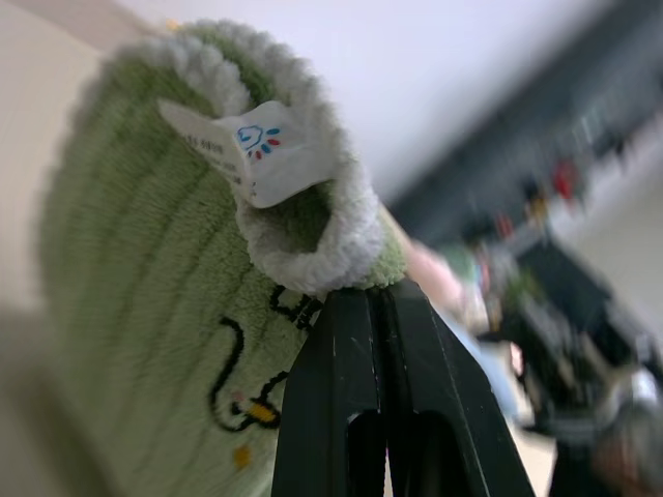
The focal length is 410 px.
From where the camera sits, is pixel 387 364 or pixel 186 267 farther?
pixel 186 267

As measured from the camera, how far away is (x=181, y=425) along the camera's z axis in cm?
11.3

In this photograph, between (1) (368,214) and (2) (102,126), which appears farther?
(2) (102,126)

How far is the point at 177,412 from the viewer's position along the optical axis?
0.369 ft

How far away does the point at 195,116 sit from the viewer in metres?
0.095

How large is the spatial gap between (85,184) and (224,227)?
0.179 feet

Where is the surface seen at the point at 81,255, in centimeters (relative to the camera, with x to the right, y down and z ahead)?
(-7.8, 0.0, 12.5)

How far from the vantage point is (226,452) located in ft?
0.349

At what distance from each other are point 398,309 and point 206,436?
0.071 meters

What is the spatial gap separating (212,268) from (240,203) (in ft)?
0.070

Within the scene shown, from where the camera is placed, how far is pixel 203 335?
107 mm

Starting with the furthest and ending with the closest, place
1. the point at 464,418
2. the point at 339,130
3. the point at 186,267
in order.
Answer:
the point at 186,267, the point at 339,130, the point at 464,418

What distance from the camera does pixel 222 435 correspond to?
0.351ft

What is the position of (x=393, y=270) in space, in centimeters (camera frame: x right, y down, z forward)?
(1.2, 0.3, 8.2)

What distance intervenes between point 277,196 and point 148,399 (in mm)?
75

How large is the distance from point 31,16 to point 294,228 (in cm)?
41.1

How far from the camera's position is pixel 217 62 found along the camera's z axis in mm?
97

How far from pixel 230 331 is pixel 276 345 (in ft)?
0.042

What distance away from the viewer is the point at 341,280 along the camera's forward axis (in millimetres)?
78

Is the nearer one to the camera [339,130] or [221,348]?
[339,130]

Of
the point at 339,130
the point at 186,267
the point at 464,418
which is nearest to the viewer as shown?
the point at 464,418

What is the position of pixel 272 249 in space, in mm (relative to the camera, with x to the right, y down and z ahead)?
(-12, -1, 85)

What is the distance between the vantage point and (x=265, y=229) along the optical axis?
3.43 inches
